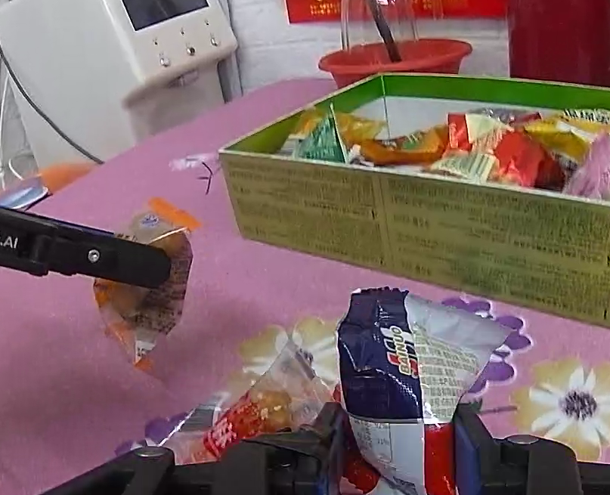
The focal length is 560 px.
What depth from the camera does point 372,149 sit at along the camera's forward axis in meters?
0.370

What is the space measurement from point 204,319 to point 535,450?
266mm

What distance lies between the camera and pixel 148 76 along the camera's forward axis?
2.577 feet

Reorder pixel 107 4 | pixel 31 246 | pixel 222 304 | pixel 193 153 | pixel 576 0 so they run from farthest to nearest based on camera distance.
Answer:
1. pixel 107 4
2. pixel 193 153
3. pixel 576 0
4. pixel 222 304
5. pixel 31 246

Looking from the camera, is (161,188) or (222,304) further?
(161,188)

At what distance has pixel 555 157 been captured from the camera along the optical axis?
0.338 meters

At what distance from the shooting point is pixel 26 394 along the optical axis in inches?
11.90

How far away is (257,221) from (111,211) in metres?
0.207

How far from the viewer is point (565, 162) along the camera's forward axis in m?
0.325

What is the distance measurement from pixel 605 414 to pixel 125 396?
0.778 feet

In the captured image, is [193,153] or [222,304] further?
[193,153]

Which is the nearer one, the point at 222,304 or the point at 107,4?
the point at 222,304

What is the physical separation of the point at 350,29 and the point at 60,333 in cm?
48.6

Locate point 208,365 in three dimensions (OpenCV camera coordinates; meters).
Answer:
(-0.053, 0.062, 0.295)

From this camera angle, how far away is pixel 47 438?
266mm

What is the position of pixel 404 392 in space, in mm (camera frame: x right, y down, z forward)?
(22, 32, 120)

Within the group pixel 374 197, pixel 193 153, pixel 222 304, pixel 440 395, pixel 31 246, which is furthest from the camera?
pixel 193 153

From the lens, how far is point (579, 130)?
349 millimetres

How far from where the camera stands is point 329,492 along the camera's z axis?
0.095 m

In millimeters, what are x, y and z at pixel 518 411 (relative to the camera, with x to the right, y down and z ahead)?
(90, 70, 221)

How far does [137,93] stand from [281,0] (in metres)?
0.266

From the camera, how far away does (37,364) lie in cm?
32.7

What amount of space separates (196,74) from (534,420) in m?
0.808
